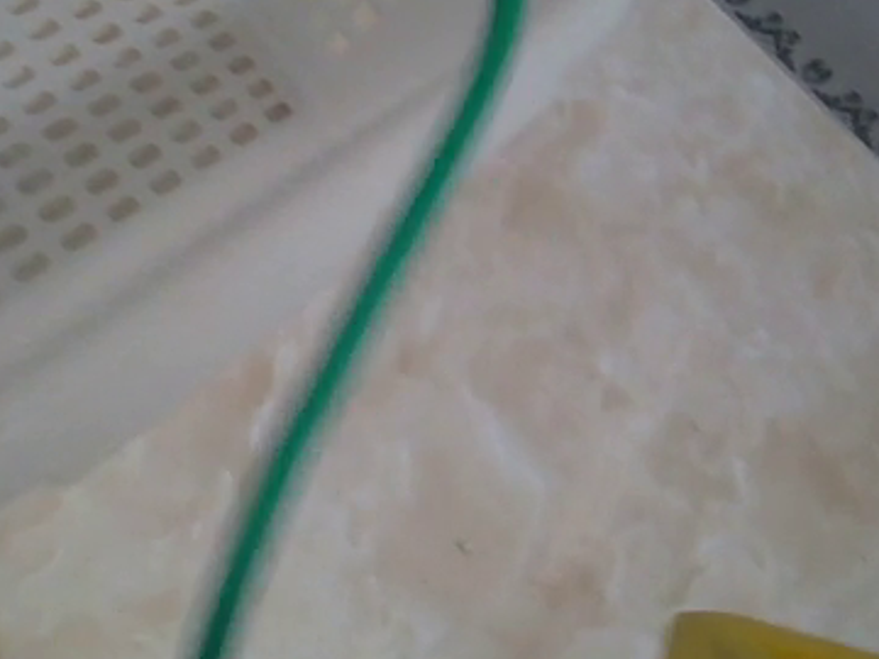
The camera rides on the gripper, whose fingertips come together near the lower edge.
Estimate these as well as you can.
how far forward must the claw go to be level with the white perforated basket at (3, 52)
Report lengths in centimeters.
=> 20.4 centimeters or so.
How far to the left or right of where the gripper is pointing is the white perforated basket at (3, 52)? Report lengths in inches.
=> 3.6 inches left, more or less.
